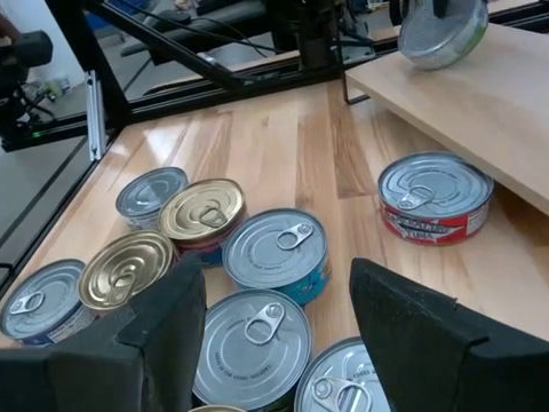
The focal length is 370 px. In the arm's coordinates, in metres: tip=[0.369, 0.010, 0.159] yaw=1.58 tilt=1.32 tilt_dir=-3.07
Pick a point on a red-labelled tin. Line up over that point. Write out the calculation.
Red-labelled tin: at (437, 197)
Spot straight below the gripper: below the picture
Gap right in the picture ≈ 0.115 m
Gap up in the picture ≈ 0.168 m
Picture right, in the arm's axes = (cos(yaw), sin(yaw)) = (cos(1.58), sin(1.58)) = (-0.009, 1.000)
Picture up, in the arm's axes = (-sin(yaw), cos(yaw)) = (-1.000, -0.009)
Move = gap right × picture right + gap up × picture up = 0.115 × (-0.009, 1.000) + 0.168 × (-1.000, -0.009) = (-0.169, 0.113) m
New position = tip + move = (0.369, 0.010) + (-0.169, 0.113) = (0.200, 0.123) m
Distance to move = √((-0.169)² + 0.113²) = 0.203 m
Lined up before the move (within 0.02 m)? 0.203 ≥ 0.02, so no
